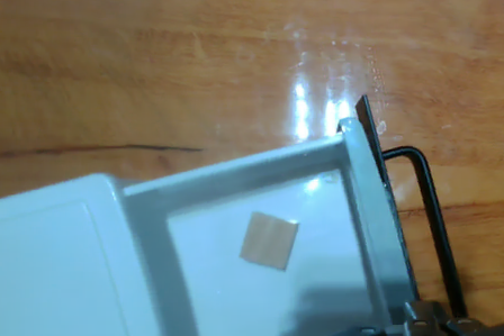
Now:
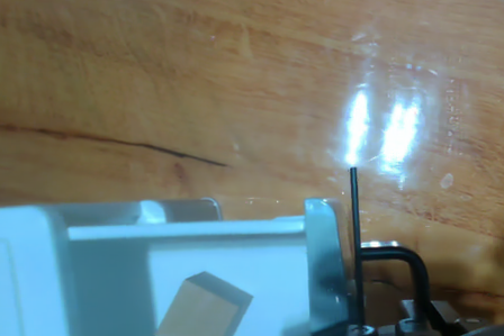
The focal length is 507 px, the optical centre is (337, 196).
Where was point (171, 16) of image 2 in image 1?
[131, 36]
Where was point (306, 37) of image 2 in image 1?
[247, 34]
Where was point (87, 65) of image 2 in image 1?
[67, 89]
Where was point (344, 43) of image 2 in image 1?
[279, 33]
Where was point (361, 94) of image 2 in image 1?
[301, 72]
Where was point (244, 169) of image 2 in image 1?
[218, 149]
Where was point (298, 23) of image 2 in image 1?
[238, 23]
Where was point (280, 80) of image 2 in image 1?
[233, 72]
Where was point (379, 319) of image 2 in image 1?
hidden
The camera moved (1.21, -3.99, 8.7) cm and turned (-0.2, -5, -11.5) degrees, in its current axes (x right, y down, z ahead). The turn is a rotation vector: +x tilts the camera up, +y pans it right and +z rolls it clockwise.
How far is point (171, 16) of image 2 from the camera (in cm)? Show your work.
Same point in image 1: (131, 36)
Lens distortion: small
Corrected for the turn = (131, 36) rotated by (0.2, 5, 11.5) degrees = (215, 6)
Parallax in x = 215 - 171 = 44 px
Pixels from centre = 215 - 337 = -122 px
Depth = (focal length · move right - pixels from centre · move ahead) / parallax = (507 · 1.21 - (-122) · 8.7) / 44 = (613.47 - (-1061.4)) / 44 = 1674.87 / 44 = 38.1 cm
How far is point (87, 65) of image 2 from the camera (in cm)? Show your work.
Same point in image 1: (67, 89)
Lens distortion: small
Corrected for the turn = (67, 89) rotated by (0.2, 5, 11.5) degrees = (146, 46)
Parallax in x = 146 - 87 = 59 px
Pixels from centre = 146 - 337 = -191 px
Depth = (focal length · move right - pixels from centre · move ahead) / parallax = (507 · 1.21 - (-191) · 8.7) / 59 = (613.47 - (-1661.7)) / 59 = 2275.17 / 59 = 38.6 cm
